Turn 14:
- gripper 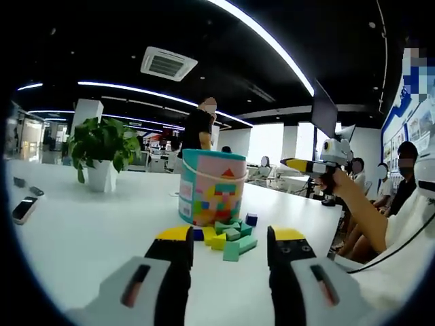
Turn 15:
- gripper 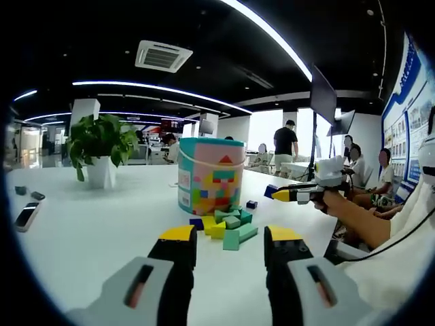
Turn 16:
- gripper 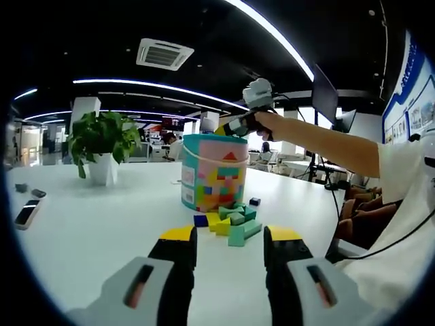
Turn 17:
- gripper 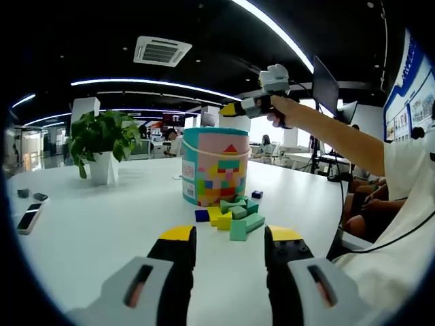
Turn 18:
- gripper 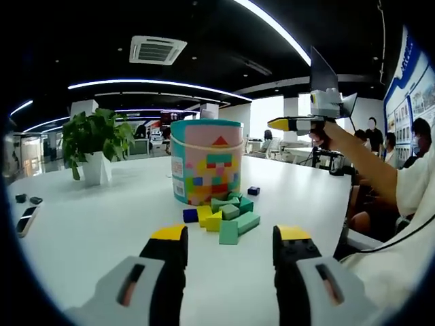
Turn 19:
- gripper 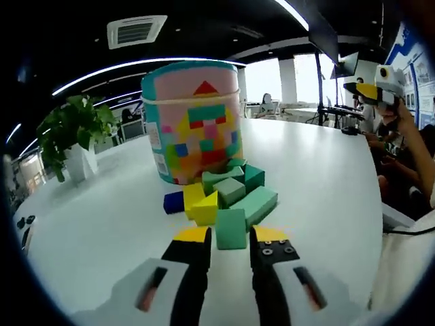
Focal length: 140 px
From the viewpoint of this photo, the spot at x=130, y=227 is 0.15 meters away.
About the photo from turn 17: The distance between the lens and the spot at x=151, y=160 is 0.97 meters.
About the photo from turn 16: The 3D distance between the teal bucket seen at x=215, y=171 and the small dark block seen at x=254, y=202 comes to 0.18 meters.
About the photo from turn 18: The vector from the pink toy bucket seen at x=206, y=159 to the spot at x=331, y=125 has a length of 0.30 meters.
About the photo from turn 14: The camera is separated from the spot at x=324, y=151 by 0.33 meters.
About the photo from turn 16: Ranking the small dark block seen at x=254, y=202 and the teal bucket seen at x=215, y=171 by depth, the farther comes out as the small dark block.
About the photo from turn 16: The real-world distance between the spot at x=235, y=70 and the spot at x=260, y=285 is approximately 3.80 meters.
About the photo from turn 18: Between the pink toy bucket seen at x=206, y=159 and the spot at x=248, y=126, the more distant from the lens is the spot at x=248, y=126.
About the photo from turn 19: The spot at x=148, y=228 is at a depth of 0.15 meters.
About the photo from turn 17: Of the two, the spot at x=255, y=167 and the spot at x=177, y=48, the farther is the spot at x=177, y=48.
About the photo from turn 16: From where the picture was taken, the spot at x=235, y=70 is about 2.99 meters away.
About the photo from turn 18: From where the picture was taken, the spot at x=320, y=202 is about 0.33 meters away.
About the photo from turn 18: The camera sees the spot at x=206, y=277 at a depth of 0.14 meters.
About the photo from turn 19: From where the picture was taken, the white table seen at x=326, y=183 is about 0.20 meters away.
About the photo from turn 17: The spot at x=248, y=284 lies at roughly 0.14 meters from the camera.
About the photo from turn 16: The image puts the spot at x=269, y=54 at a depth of 2.16 meters.
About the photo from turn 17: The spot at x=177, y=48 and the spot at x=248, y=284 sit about 2.74 meters from each other.
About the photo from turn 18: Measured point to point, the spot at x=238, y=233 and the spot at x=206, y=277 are 0.10 meters apart.
